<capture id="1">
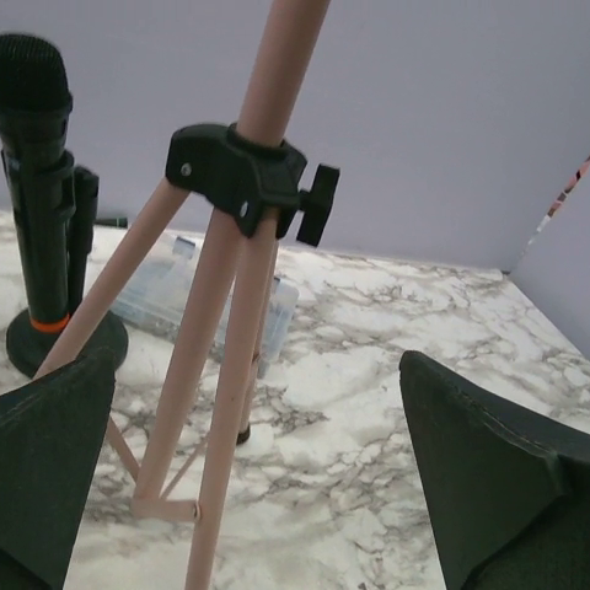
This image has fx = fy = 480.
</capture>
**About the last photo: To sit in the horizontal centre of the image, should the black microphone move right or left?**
right

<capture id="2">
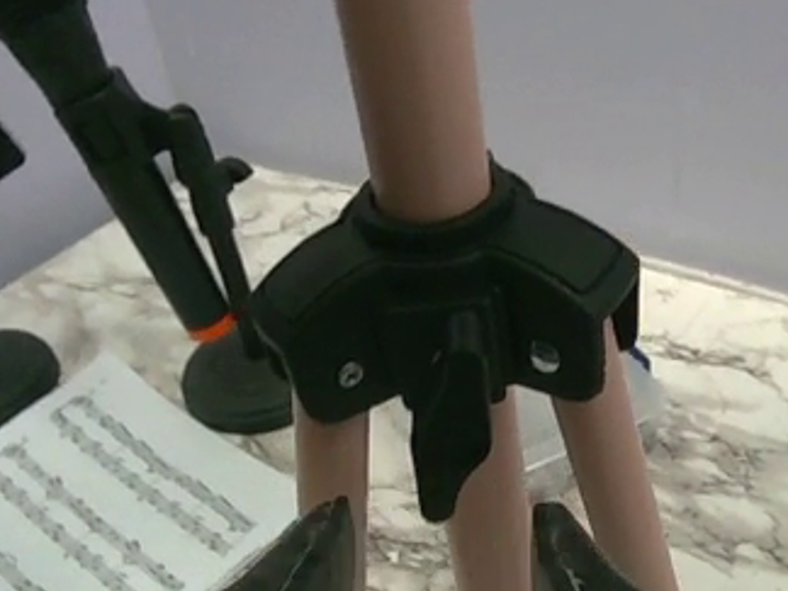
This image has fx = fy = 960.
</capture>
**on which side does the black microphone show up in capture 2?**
left

